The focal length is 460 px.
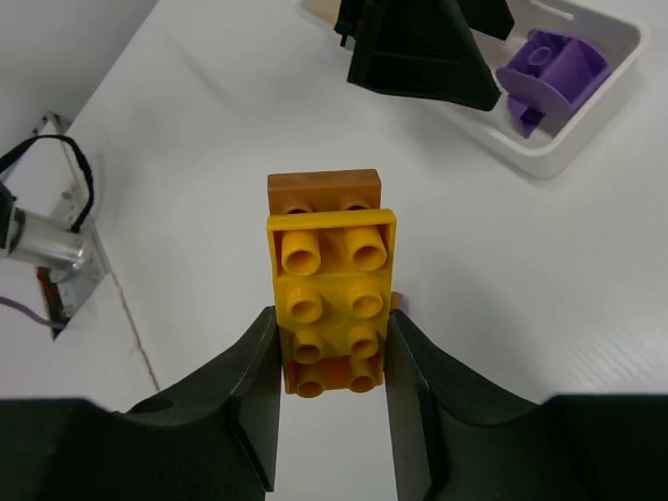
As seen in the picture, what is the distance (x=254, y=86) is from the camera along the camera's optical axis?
1.717 ft

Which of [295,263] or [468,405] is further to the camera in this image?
[295,263]

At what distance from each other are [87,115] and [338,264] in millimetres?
767

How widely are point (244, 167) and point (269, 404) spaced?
412mm

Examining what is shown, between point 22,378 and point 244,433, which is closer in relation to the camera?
point 244,433

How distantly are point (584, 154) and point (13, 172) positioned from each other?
89.8 cm

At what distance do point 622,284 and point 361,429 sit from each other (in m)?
0.204

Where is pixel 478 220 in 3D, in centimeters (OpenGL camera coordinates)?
(10.7, 2.2, -33.5)

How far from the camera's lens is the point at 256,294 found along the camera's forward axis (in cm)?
43.2

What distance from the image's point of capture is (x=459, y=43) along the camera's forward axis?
0.234 metres

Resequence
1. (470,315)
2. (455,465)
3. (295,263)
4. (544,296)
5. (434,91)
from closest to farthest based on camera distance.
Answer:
(455,465)
(295,263)
(434,91)
(544,296)
(470,315)

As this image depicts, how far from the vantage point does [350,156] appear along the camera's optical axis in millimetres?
417

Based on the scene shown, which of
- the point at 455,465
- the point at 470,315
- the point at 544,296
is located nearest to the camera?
the point at 455,465

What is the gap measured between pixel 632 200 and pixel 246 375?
0.948 ft

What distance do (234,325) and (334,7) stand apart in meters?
0.321

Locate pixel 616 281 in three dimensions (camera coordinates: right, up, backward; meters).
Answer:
(0.175, -0.019, -0.276)

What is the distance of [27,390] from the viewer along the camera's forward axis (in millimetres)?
595

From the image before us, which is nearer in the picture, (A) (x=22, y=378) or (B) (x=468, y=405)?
(B) (x=468, y=405)

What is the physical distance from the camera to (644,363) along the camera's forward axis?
257 millimetres

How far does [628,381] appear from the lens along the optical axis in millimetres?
258

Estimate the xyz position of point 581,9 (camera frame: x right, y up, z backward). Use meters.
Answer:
(0.156, 0.151, -0.282)

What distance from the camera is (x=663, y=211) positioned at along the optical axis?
0.273 meters

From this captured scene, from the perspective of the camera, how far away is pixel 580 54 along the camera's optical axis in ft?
0.888
